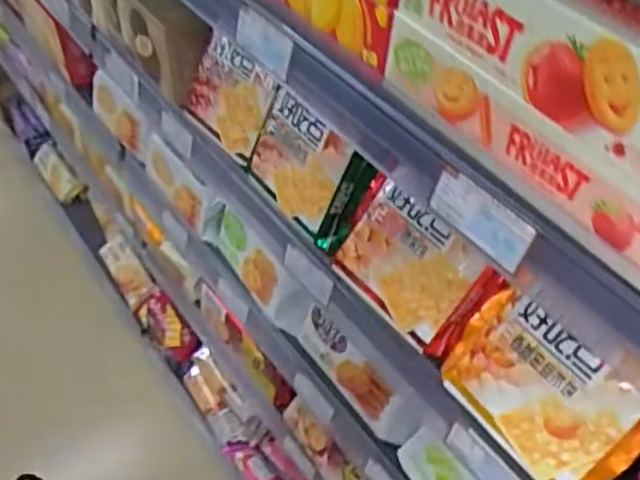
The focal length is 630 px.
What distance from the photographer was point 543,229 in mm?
361

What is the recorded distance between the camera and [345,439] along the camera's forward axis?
2.505 feet

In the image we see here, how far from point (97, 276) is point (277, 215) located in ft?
3.154

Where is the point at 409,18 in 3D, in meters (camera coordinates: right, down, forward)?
(0.055, -0.137, 0.388)

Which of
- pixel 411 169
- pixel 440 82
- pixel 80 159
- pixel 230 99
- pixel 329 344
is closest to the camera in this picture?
pixel 440 82

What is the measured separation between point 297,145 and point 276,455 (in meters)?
0.719

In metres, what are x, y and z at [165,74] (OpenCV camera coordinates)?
(-0.173, -0.187, 0.722)

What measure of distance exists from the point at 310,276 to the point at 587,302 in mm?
325

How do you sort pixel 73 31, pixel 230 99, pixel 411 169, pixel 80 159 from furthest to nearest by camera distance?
1. pixel 80 159
2. pixel 73 31
3. pixel 230 99
4. pixel 411 169

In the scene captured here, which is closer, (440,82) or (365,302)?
(440,82)

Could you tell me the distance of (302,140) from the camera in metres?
0.605

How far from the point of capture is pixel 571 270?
1.165ft

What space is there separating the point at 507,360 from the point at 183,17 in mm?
503

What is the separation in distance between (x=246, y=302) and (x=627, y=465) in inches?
21.01

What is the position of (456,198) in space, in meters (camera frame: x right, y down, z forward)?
(0.088, -0.027, 0.404)

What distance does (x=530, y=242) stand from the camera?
1.211 feet

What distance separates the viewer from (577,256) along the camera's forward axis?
0.348 metres

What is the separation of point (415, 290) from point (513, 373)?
10.9cm

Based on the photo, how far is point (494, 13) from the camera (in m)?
0.339

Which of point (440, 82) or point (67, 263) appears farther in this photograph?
point (67, 263)

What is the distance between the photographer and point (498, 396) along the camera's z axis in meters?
0.482

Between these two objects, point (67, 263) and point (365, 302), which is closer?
point (365, 302)

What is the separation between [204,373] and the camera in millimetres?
1189
